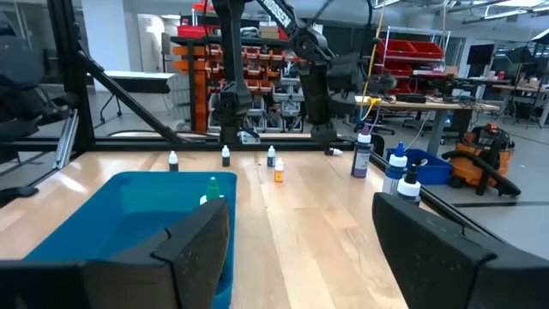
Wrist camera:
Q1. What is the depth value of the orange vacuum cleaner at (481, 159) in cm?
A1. 255.1 centimeters.

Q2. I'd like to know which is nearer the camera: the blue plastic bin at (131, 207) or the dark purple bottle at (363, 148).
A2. The blue plastic bin.

